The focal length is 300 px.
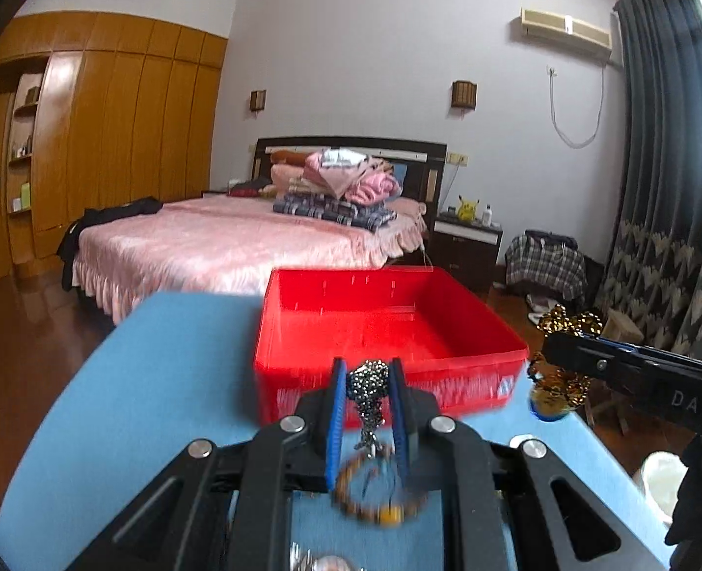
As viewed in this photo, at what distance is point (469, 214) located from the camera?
1.937 m

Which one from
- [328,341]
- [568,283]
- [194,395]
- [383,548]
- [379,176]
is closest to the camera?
[383,548]

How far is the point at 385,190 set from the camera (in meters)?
1.468

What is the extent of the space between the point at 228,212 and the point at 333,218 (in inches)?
23.68

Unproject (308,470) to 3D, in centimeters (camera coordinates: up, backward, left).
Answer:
(-4.5, -6.4, 1.1)

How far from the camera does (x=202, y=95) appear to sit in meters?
2.786

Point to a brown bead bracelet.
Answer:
(379, 498)

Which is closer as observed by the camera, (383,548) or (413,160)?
(383,548)

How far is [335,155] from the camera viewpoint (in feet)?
4.555

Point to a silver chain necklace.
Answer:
[368,389]

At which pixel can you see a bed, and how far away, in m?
(228, 248), 0.853 m

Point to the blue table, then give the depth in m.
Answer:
(144, 389), 0.237 m

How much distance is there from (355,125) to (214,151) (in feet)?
6.335

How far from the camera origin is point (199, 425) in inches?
8.43

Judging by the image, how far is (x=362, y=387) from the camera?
0.122m

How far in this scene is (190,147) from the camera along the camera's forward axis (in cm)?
294.9

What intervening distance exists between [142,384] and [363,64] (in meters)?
2.908

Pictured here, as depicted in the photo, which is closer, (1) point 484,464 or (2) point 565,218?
(1) point 484,464

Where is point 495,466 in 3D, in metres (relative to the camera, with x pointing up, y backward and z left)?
(-0.046, -0.060, -0.036)

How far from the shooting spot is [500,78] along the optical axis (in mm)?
1778

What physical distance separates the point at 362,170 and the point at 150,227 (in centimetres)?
100.8

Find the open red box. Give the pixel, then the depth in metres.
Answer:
[390, 326], 0.413 metres
